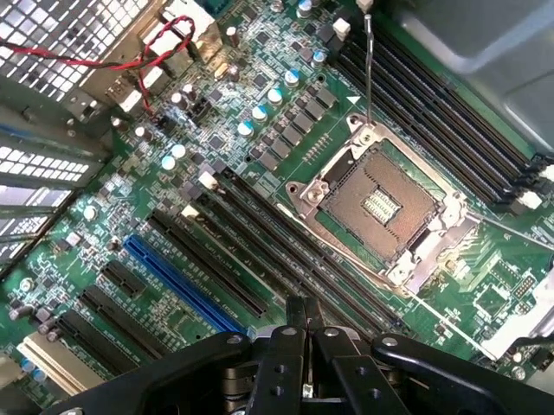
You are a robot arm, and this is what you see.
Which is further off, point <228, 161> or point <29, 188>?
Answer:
point <228, 161>
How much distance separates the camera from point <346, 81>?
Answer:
around 20.8 cm
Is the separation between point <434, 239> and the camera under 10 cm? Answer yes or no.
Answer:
no
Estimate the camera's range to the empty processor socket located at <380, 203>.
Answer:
around 20.8 cm
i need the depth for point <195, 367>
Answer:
around 9.0 cm
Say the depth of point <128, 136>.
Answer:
around 20.7 cm
